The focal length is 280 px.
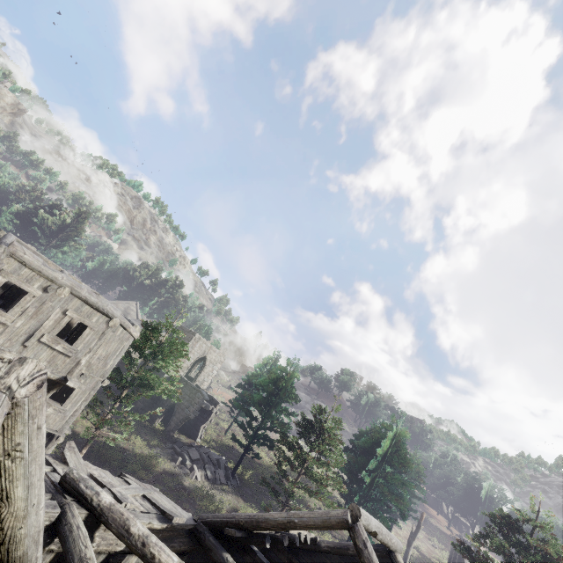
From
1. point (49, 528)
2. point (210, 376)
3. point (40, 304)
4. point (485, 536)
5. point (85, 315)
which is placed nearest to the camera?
point (49, 528)

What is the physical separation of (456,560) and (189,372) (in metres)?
36.2

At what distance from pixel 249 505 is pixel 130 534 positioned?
62.4 feet

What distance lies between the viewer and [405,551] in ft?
94.3

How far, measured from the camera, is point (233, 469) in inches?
950

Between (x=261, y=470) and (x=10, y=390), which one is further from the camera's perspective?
(x=261, y=470)

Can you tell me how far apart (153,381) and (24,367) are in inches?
655

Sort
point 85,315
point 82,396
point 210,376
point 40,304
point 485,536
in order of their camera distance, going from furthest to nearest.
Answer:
point 210,376 → point 485,536 → point 82,396 → point 85,315 → point 40,304

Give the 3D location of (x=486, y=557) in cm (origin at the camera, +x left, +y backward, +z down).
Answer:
(-1299, -1780, 1744)

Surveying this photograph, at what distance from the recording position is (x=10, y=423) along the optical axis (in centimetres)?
206

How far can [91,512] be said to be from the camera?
6.57 meters

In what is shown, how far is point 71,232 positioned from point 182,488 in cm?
4323

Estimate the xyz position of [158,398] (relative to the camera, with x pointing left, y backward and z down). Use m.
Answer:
(12.92, -29.64, 12.37)

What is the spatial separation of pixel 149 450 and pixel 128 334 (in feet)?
42.6

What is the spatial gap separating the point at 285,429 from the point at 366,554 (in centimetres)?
2033

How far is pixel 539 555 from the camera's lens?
1756 cm

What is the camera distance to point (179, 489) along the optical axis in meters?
18.8

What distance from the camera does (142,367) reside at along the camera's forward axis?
56.1 ft

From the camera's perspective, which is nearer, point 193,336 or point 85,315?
point 85,315

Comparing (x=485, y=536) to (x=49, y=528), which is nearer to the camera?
(x=49, y=528)

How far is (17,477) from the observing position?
2.38 metres

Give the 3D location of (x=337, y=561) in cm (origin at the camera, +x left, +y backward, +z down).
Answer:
(-214, -1080, 1075)

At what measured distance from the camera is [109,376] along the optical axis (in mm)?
15625
